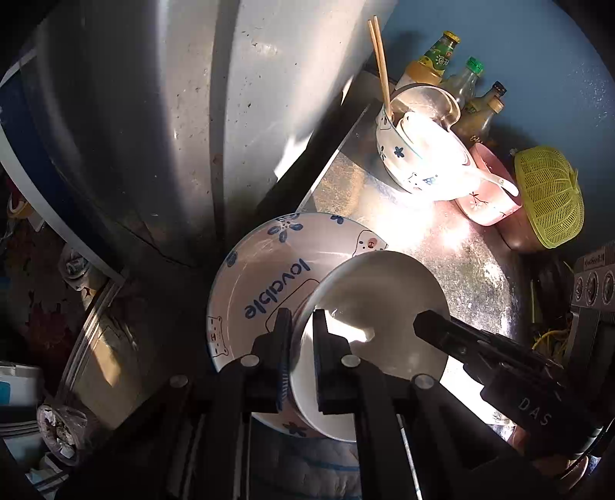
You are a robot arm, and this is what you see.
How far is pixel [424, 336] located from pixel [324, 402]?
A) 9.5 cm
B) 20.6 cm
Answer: A) 9.5 cm
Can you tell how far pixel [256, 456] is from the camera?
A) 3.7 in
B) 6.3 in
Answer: B) 6.3 in
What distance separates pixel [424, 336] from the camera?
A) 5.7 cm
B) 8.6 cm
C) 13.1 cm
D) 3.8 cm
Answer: C) 13.1 cm
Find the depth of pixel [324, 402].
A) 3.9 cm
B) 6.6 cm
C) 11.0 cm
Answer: B) 6.6 cm
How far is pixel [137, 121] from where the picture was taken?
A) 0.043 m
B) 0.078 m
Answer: B) 0.078 m
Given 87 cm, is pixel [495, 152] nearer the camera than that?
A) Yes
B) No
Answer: A) Yes
